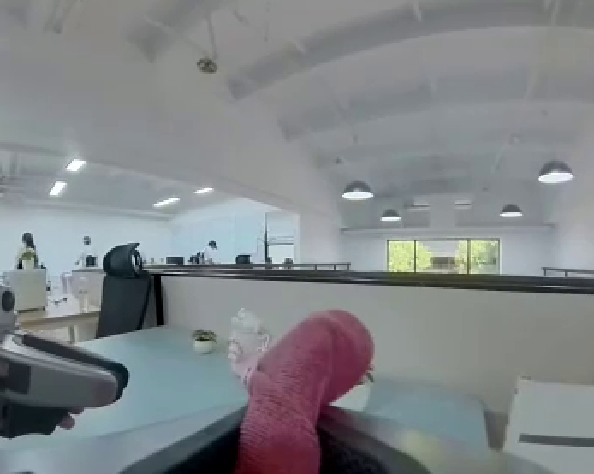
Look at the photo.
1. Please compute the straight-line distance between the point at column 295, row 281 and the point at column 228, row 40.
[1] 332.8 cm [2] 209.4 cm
1
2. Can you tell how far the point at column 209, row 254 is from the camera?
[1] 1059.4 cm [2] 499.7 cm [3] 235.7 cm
2
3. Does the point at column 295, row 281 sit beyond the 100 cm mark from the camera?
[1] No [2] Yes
1
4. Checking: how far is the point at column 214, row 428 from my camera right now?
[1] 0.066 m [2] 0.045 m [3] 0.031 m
1
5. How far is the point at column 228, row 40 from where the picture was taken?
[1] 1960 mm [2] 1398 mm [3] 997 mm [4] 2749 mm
4
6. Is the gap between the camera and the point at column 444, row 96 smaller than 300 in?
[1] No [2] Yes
2
